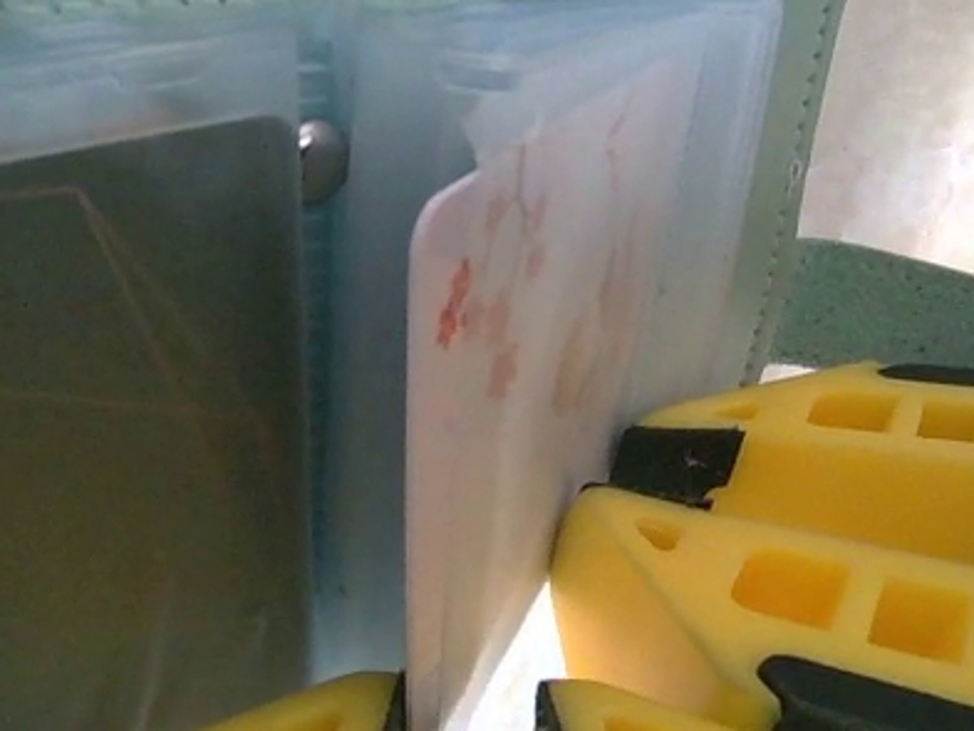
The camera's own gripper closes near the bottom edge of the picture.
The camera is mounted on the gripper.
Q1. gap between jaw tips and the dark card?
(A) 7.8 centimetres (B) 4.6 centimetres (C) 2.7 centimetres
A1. B

